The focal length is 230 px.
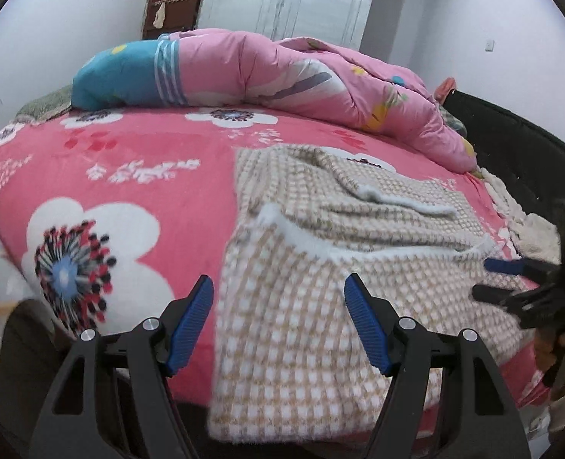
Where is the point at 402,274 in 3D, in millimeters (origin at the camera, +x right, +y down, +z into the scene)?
(120, 46, 209)

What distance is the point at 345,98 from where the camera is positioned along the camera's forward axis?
0.644 metres

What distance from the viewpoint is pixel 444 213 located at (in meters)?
0.312

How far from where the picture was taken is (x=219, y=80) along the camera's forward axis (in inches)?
22.26

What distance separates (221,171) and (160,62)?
1.539ft

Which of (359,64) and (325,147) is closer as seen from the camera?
(325,147)

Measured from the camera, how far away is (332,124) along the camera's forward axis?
70.5 centimetres

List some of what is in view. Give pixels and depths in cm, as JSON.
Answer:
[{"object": "pink flowered bed", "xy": [133, 190], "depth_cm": 25.0}, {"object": "checked sweater", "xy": [335, 282], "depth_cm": 19.2}, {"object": "pink quilt", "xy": [297, 76], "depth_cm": 60.7}]

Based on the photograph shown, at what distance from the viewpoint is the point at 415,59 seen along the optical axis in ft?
6.062

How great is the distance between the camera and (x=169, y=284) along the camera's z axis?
6.99 inches

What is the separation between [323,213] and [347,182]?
9.2 centimetres

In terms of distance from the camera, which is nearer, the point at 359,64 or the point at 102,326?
the point at 102,326

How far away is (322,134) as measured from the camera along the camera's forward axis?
59.1 centimetres

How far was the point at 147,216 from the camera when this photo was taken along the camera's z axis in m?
0.224

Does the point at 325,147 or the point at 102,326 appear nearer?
the point at 102,326

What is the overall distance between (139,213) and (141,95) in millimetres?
549

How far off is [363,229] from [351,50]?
910mm

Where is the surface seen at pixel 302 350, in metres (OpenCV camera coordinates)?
(0.014, 0.087, 0.152)
